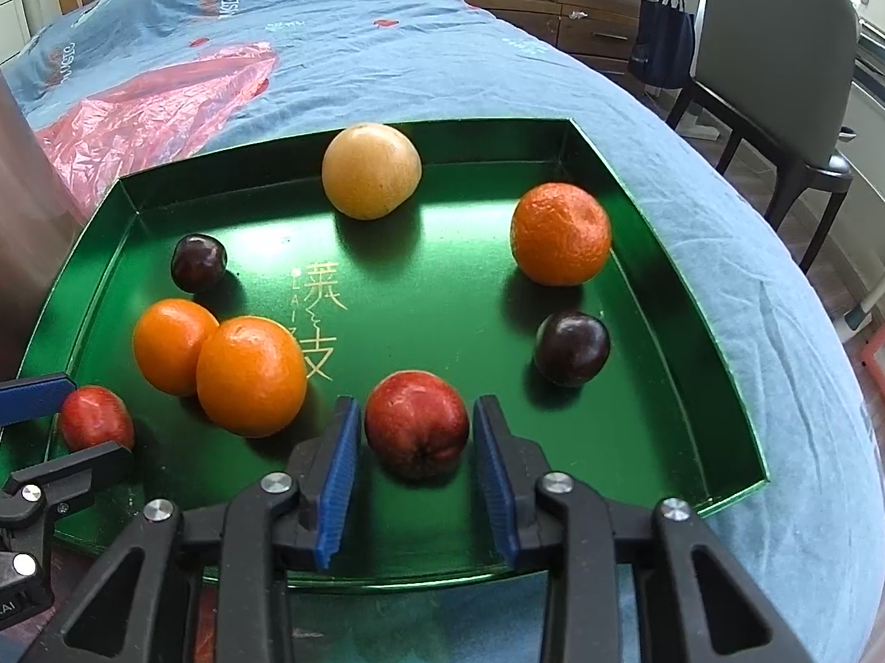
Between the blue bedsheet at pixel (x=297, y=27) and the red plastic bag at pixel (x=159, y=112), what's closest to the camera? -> the red plastic bag
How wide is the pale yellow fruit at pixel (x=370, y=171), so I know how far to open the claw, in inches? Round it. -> about 2 in
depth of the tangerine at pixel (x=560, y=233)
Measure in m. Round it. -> about 0.15 m
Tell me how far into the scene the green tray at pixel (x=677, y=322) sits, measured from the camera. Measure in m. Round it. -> about 0.14 m
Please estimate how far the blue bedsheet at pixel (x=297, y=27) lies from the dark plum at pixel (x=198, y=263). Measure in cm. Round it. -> about 59 cm
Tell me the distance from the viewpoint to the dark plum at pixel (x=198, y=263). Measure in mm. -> about 167 mm
